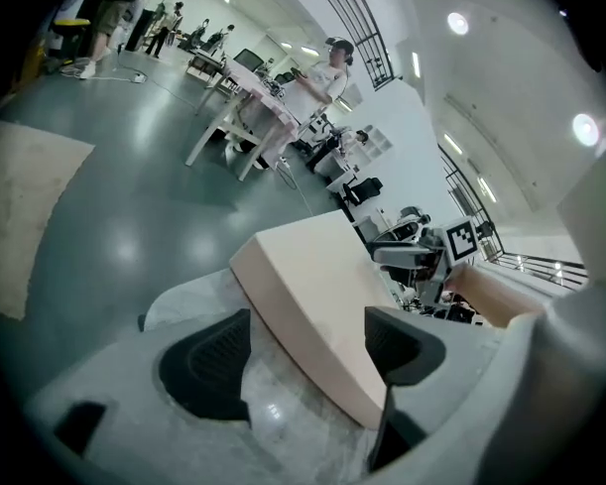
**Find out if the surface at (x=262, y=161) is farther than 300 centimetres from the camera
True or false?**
false

